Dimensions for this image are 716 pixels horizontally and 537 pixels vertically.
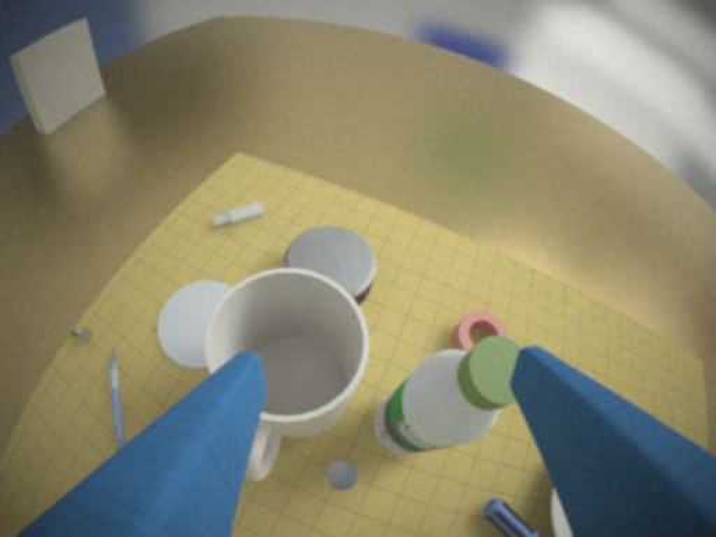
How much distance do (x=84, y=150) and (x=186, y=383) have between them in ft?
7.735

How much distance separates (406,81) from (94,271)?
2.652m

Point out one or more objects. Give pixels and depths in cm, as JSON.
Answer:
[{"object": "coaster", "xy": [189, 322], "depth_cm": 26.2}, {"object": "can", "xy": [334, 258], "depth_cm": 28.5}, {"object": "mug", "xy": [291, 351], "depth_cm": 26.1}, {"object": "screwdriver", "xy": [506, 519], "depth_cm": 17.7}, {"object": "coin", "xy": [341, 476], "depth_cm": 20.8}, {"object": "pen", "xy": [116, 400], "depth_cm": 20.4}]

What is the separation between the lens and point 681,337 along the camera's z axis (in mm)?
1213

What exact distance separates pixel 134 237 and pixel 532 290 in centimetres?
147.5

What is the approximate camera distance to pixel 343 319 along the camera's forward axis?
0.671ft

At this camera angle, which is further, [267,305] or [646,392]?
[646,392]

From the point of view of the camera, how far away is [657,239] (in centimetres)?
173.3

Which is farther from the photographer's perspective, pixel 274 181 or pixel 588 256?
pixel 588 256

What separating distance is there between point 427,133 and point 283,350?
6.420ft

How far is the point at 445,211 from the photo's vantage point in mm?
1473

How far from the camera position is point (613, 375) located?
0.279 meters

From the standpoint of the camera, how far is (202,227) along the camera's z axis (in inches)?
13.05

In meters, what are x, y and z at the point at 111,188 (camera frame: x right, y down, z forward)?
(-1.349, -0.439, 1.331)

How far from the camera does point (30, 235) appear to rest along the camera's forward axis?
108.2cm

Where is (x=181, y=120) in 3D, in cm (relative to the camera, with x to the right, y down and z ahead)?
(-118.3, -98.7, 173.8)

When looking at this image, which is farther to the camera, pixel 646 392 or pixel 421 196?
pixel 421 196

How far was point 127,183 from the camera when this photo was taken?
4.458 feet
